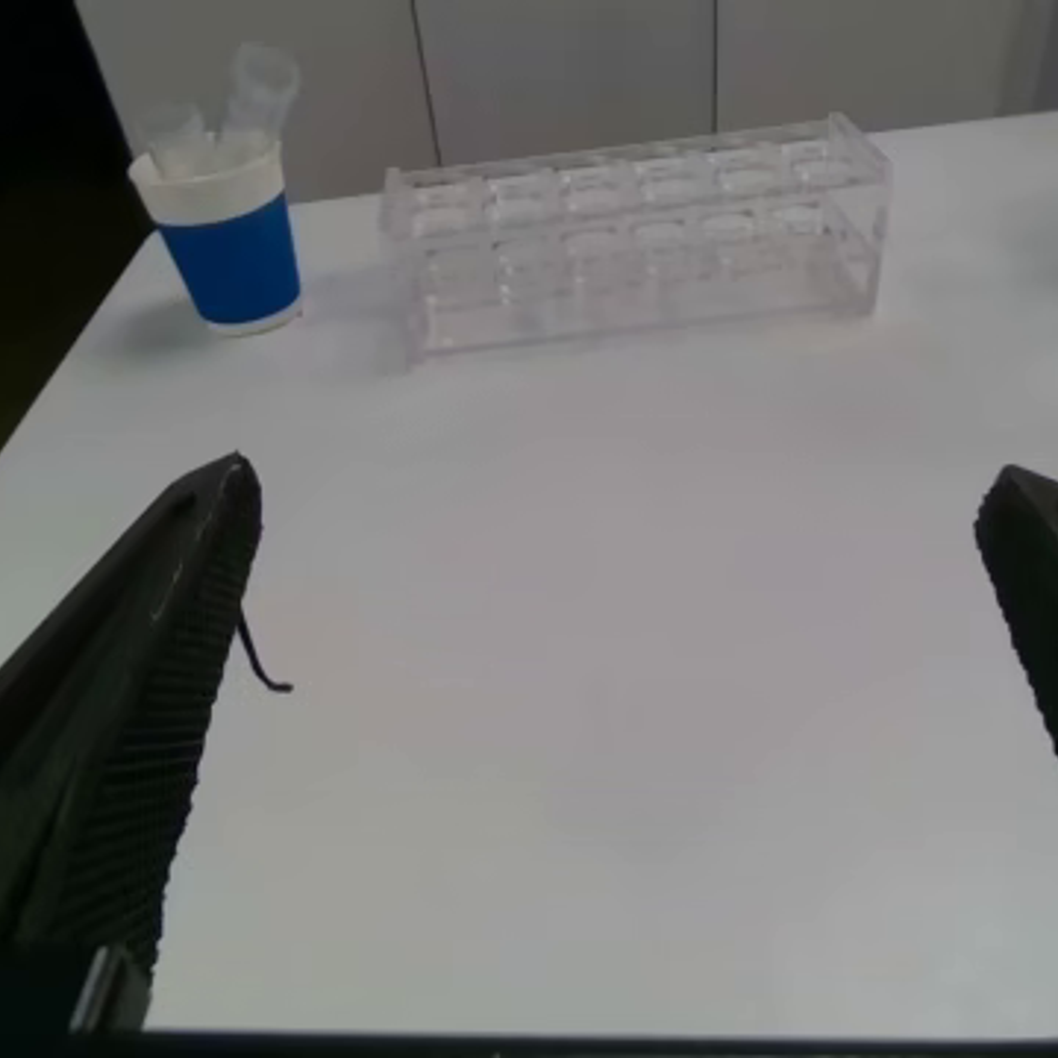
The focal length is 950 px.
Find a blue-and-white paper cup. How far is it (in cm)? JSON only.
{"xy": [216, 210], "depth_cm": 47.7}
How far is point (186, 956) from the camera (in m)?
0.259
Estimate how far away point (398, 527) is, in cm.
38.6
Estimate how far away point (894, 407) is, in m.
0.411
